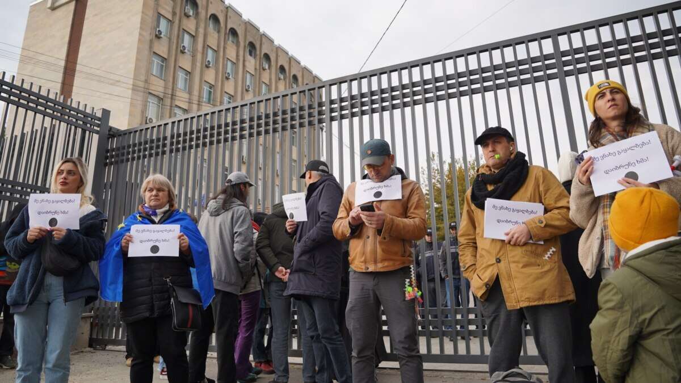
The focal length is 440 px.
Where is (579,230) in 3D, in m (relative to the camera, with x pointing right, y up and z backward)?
(1.77, -0.29, -3.25)

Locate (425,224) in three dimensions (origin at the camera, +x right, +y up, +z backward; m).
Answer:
(0.64, -0.25, -3.29)

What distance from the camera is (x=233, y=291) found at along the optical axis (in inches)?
162

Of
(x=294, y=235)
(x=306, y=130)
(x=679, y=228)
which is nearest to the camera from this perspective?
(x=679, y=228)

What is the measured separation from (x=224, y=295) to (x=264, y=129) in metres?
2.96

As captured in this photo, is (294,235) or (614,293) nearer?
(614,293)

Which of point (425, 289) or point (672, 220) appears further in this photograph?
point (425, 289)

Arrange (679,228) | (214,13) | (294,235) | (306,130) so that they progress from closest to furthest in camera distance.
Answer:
(679,228) < (294,235) < (306,130) < (214,13)

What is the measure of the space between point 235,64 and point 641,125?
2656 centimetres

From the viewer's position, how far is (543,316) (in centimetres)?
271

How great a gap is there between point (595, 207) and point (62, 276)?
149 inches

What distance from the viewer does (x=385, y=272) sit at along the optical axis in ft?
10.6

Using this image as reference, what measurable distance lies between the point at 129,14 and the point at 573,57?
2237cm

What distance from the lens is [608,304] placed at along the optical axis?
1932 millimetres

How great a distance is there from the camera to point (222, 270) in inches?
162

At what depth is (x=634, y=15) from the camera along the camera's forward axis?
15.1 feet

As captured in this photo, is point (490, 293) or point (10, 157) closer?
point (490, 293)

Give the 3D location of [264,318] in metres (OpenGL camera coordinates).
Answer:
(-0.94, -1.57, -5.41)

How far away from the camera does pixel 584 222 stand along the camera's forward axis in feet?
8.95

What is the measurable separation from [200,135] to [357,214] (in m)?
4.55

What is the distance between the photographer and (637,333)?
6.06ft

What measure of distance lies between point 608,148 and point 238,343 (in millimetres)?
3693

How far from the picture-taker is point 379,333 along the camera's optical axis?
4.70 meters
